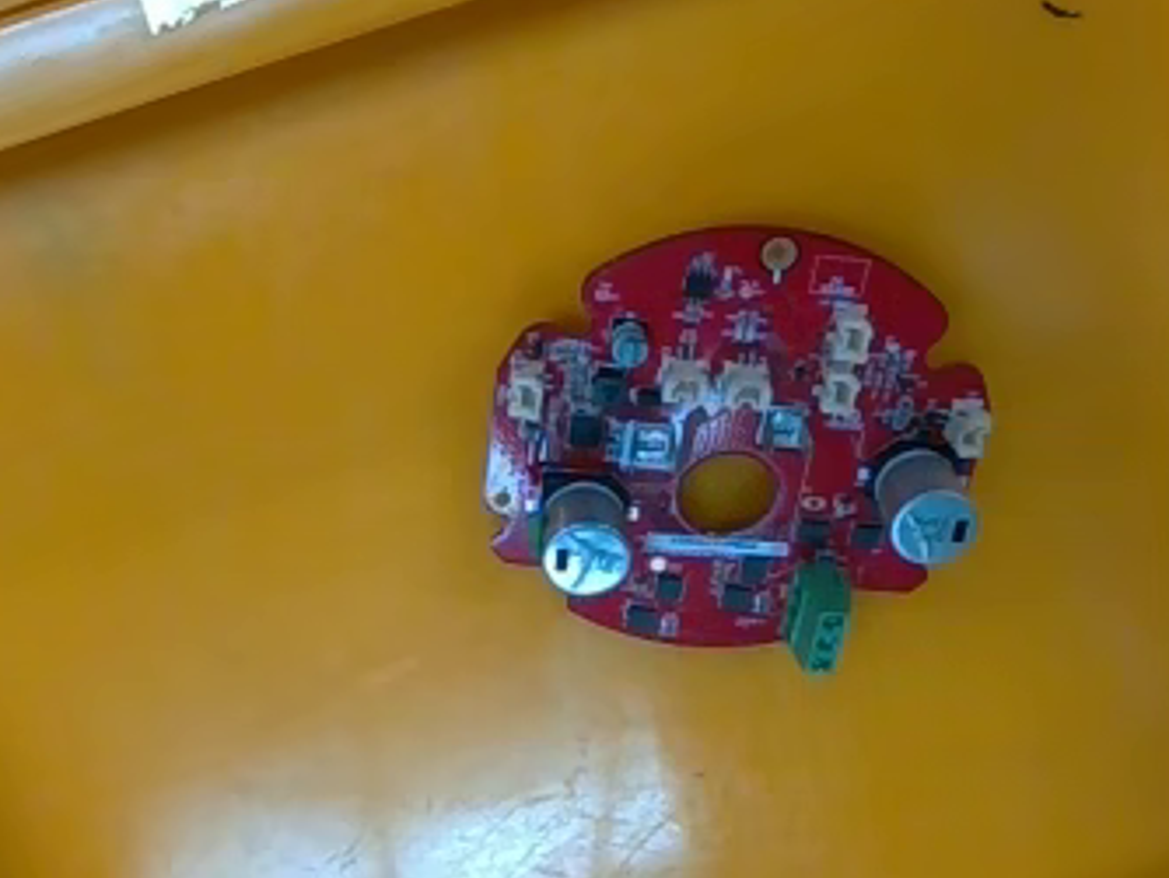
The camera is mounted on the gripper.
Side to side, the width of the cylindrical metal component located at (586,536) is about 1.5 centimetres.
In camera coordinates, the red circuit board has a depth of 24.5 centimetres.
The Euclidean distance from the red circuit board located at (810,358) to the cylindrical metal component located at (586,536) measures 5.1 centimetres.
